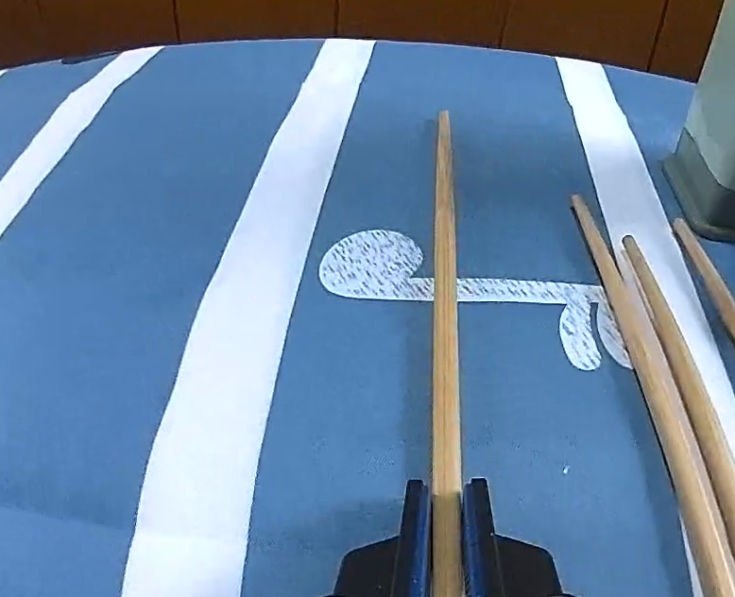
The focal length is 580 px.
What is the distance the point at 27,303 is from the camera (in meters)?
0.174

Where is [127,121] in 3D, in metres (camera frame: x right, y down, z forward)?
(-0.117, -0.086, 0.256)

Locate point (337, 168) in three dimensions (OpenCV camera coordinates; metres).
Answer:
(-0.012, -0.050, 0.221)

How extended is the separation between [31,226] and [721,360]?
250 mm

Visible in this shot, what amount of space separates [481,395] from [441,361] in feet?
0.045

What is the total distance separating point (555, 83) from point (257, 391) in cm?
22.9

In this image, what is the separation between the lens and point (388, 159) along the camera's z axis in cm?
22.4

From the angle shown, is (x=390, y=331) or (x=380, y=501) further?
(x=390, y=331)

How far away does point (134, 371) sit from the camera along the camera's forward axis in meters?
0.154

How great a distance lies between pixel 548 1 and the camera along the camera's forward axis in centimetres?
114.6

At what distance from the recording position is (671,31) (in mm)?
1155

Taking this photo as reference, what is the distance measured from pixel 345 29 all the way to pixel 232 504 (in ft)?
4.227

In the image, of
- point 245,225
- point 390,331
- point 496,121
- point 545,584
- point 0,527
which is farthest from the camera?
point 496,121

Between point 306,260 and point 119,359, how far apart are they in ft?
0.215

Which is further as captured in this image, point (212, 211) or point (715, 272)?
point (212, 211)

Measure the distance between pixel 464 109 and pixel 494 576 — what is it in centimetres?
21.9

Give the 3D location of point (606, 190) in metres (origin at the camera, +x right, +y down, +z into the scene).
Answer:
(0.093, -0.044, 0.214)

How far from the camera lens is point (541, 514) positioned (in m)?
0.123

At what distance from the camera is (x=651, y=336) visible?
0.527 ft

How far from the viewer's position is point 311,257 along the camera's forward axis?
18.5 cm

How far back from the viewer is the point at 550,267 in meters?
0.182

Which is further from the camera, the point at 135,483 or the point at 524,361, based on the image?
the point at 524,361

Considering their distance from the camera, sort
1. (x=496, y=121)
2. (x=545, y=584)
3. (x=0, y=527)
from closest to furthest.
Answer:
(x=545, y=584) → (x=0, y=527) → (x=496, y=121)
